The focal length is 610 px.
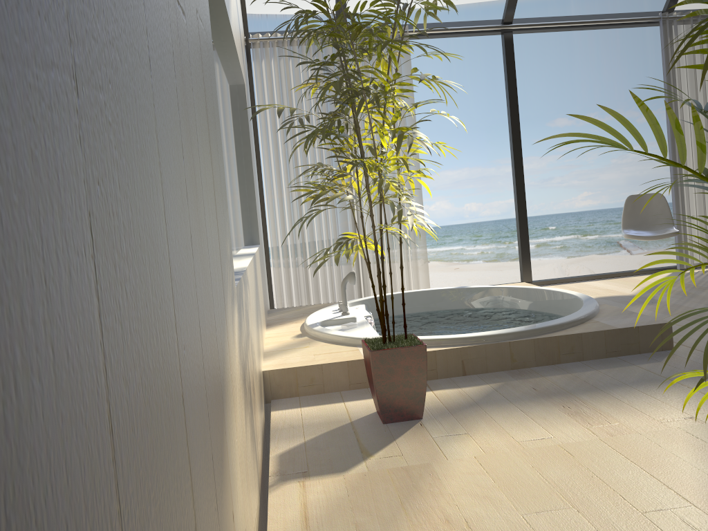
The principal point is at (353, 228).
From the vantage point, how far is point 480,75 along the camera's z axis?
1512cm

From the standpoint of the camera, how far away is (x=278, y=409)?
239 centimetres

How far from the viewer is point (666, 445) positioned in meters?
1.76

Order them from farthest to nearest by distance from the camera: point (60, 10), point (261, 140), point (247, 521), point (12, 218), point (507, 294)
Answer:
point (261, 140), point (507, 294), point (247, 521), point (60, 10), point (12, 218)

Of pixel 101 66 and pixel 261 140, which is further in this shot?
pixel 261 140

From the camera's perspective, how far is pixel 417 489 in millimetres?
1621

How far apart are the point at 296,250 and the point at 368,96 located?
253 cm

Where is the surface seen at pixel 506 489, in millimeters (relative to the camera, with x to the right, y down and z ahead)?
(393, 673, 1577)

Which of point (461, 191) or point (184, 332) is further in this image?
point (461, 191)

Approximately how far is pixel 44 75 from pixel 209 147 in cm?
88

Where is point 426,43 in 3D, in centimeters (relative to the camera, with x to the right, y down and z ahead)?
(179, -459, 1513)

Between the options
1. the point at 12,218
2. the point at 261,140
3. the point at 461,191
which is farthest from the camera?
the point at 461,191

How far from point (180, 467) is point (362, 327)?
2.66 metres

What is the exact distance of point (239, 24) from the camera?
369 centimetres

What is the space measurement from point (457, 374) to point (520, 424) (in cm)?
62

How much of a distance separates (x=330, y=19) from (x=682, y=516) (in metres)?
1.78

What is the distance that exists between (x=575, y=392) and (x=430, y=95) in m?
13.5

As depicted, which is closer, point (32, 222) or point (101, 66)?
point (32, 222)

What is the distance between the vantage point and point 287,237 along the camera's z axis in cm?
458

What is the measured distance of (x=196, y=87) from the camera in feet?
3.49

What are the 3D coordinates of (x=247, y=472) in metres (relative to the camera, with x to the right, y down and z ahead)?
(-0.24, 0.54, 1.36)

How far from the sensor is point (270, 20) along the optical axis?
47.8ft

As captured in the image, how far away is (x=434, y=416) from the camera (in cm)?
216
